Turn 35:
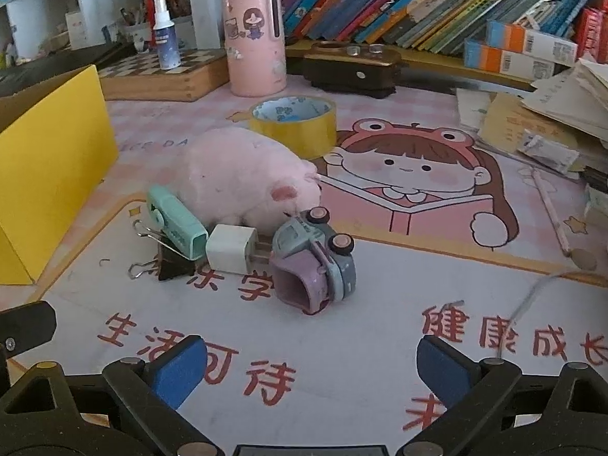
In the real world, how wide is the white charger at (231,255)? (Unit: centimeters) roughly 3.3 centimetres
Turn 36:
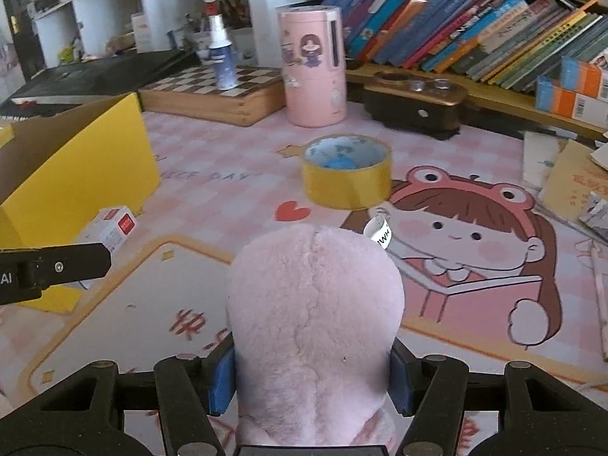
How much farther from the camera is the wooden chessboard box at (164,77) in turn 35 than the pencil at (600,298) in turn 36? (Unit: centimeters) 26.0 centimetres
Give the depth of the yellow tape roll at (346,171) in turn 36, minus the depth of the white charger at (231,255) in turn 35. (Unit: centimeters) 9.0 centimetres
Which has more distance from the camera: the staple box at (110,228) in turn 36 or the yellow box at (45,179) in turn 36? the yellow box
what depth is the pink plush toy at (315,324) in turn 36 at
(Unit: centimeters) roughly 11.2 centimetres
